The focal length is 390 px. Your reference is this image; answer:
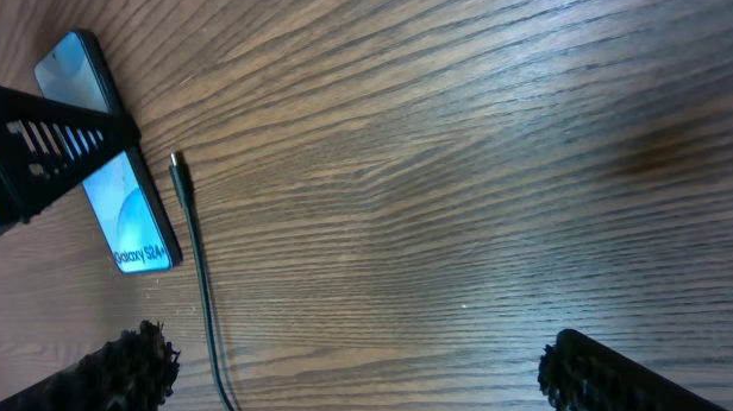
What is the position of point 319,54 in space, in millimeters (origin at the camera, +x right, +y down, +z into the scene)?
(-20, -65, 164)

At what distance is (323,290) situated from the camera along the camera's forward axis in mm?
204

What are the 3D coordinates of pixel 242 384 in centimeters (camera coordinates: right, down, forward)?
(-8.7, 12.6, 26.9)

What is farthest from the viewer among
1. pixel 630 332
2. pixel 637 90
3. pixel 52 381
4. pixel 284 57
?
pixel 284 57

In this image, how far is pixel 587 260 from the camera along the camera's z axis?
0.450 ft

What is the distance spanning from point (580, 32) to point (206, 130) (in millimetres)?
180

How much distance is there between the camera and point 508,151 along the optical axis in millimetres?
139

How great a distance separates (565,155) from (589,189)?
0.014 m

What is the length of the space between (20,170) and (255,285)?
0.127m

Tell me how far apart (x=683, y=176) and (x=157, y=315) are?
33.1 centimetres

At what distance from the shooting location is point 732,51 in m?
0.104

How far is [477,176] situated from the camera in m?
0.147

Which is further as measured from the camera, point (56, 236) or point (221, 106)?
point (56, 236)

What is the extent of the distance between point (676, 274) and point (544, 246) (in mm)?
40

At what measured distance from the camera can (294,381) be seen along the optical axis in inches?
9.43

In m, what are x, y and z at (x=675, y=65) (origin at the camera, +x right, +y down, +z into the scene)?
(0.089, -0.040, 0.110)

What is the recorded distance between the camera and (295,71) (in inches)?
6.78

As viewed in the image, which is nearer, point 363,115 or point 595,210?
point 595,210

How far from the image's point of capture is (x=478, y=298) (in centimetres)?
16.2

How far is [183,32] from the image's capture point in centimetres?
19.8

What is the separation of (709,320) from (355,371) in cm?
15.6

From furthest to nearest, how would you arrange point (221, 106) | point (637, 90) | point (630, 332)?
point (221, 106) → point (630, 332) → point (637, 90)
